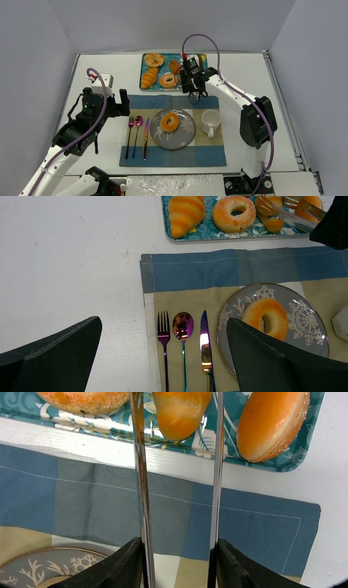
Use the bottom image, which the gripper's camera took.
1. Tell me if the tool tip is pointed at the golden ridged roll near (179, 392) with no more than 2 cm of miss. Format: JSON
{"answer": false}
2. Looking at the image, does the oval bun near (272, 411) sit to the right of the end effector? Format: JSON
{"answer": true}
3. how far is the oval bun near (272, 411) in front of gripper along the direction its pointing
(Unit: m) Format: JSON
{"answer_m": 0.102}
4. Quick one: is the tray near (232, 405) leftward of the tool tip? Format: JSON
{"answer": false}
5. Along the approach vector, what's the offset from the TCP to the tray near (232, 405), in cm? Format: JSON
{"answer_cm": 14.6}
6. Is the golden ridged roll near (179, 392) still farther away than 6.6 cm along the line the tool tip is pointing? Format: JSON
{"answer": true}
